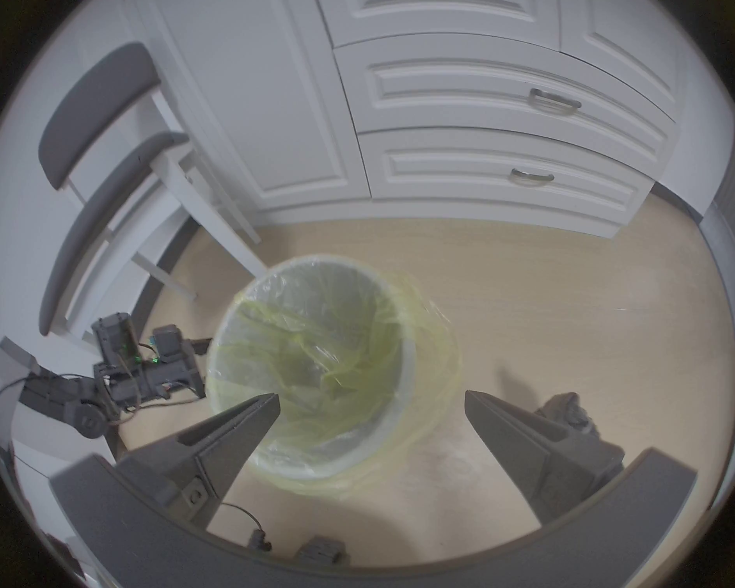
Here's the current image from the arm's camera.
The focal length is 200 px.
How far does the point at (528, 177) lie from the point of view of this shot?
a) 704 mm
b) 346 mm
b) 346 mm
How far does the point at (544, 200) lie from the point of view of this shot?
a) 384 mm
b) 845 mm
a) 384 mm
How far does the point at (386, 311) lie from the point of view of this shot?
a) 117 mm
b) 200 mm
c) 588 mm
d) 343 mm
b) 200 mm
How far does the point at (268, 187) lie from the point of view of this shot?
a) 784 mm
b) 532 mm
b) 532 mm
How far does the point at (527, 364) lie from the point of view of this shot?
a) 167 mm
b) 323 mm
b) 323 mm
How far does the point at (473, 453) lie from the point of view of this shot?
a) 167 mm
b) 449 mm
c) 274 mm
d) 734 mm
c) 274 mm
